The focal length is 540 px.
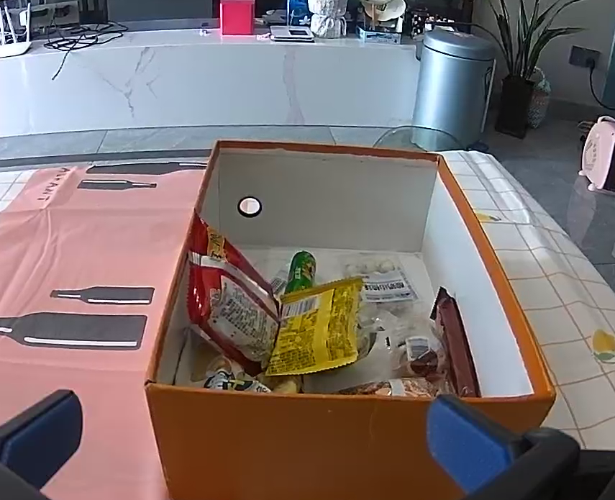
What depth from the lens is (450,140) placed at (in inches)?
69.95

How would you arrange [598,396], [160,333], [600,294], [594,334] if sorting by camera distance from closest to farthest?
[160,333] < [598,396] < [594,334] < [600,294]

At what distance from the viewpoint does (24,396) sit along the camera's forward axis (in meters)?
0.360

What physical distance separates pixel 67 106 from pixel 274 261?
5.035 feet

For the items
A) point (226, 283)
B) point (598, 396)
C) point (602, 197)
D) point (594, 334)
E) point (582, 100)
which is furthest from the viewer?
point (582, 100)

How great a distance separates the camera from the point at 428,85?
171.7cm

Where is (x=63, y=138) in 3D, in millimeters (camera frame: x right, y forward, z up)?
(-850, 1737, 401)

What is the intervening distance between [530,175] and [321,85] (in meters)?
0.783

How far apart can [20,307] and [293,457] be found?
1.013ft

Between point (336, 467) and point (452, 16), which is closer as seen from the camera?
point (336, 467)

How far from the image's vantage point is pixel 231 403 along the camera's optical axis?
0.823 ft

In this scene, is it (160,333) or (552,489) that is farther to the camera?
(160,333)

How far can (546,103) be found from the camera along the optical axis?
80.27 inches

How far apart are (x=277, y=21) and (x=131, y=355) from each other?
1798mm

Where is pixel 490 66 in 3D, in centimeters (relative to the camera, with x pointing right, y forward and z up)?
(60.8, 163.7, 60.2)

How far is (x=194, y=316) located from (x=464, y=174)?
525mm

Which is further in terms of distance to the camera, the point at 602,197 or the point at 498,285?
the point at 602,197

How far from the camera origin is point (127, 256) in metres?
0.517

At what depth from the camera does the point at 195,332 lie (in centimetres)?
32.1

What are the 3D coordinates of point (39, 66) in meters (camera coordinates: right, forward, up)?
(-0.906, 1.619, 0.644)

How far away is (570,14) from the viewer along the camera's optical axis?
2000 millimetres

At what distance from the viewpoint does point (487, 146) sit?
1.799m

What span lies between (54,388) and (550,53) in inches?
93.07
